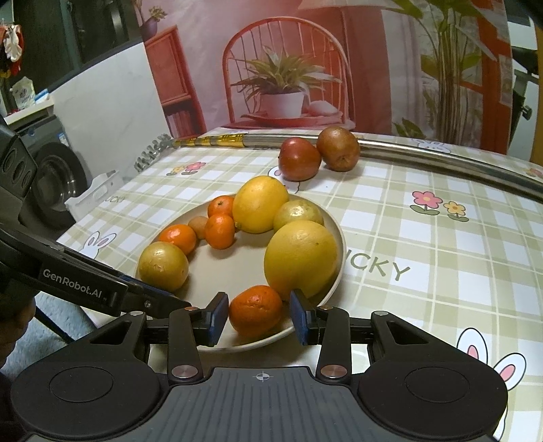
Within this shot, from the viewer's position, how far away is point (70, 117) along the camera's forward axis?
1090 mm

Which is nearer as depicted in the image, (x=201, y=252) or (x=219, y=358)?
(x=219, y=358)

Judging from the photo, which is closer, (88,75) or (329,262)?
(329,262)

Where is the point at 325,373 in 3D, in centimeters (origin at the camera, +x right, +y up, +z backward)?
(1.6, -3.4, -5.5)

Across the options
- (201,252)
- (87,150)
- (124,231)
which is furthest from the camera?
(87,150)

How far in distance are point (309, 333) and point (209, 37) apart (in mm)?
888

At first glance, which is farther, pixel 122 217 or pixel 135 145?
pixel 135 145

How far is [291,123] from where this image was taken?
0.744 metres

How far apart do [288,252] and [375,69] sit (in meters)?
0.646

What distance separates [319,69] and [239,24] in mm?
289

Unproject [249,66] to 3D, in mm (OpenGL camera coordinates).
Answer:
(-30, 529, -661)

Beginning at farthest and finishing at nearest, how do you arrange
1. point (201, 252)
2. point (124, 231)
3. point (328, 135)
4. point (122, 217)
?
point (122, 217)
point (124, 231)
point (328, 135)
point (201, 252)

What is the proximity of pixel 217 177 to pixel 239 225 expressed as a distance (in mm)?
195

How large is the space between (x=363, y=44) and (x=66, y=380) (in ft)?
2.531

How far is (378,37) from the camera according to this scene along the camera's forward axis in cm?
45.1

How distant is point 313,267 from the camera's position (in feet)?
0.544

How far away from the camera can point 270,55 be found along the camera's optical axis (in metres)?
0.614

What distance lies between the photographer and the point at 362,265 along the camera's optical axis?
0.703 feet

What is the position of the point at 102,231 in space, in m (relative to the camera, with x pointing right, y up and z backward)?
(-0.262, 0.010, -0.365)

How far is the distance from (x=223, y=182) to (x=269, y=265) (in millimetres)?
249

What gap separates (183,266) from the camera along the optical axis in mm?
216

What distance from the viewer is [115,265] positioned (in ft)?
0.945

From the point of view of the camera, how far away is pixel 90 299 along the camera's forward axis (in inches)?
4.19
